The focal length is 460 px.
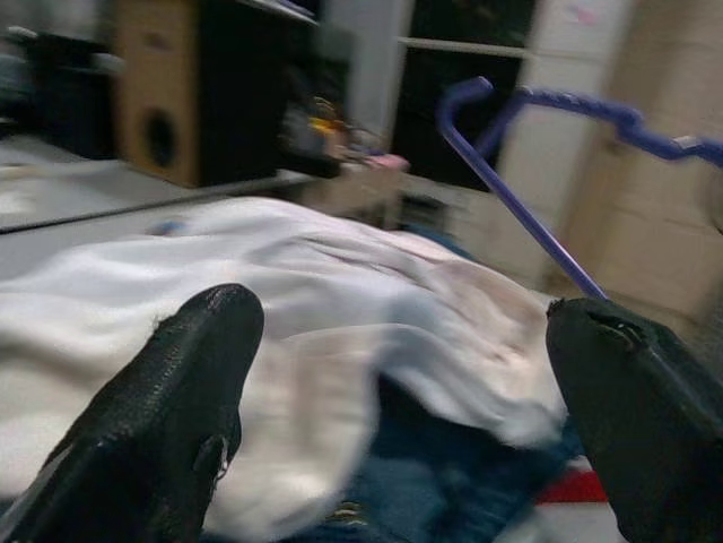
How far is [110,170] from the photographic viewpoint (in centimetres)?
91.2

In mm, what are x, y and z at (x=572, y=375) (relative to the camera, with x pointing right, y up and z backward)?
(40, -19, -90)

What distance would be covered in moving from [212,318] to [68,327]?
0.154 m

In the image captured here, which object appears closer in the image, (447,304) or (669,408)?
(669,408)

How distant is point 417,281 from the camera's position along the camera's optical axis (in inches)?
11.93

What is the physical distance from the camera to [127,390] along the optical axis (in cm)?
6.2

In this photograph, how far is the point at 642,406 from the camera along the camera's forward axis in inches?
2.71

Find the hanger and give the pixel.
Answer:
(528, 216)

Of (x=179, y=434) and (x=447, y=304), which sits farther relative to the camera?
(x=447, y=304)

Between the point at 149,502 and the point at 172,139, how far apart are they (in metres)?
0.916

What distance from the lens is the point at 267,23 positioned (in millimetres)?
888

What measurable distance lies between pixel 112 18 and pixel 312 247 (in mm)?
861

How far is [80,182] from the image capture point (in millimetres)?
818

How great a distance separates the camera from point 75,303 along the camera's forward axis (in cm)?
20.7

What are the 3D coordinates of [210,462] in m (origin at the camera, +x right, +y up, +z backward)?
(-0.025, -0.030, -0.073)

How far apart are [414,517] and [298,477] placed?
3.46 inches

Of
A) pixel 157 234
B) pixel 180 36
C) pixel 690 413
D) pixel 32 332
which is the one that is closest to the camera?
pixel 690 413

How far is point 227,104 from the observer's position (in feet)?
2.874
